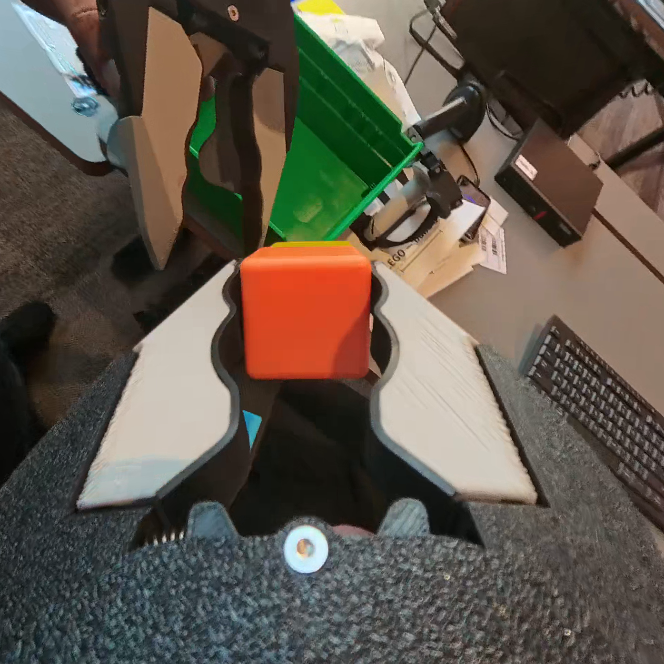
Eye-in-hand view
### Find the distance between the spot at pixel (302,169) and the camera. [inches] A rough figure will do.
Approximately 19 in.

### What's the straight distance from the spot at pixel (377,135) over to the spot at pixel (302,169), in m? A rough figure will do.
It comes to 0.10 m.

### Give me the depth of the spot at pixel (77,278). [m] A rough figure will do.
1.01 m.

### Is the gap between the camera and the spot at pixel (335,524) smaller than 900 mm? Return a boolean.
true

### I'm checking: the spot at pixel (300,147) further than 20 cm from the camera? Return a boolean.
true

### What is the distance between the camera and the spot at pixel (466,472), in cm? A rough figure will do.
It's about 7 cm away.

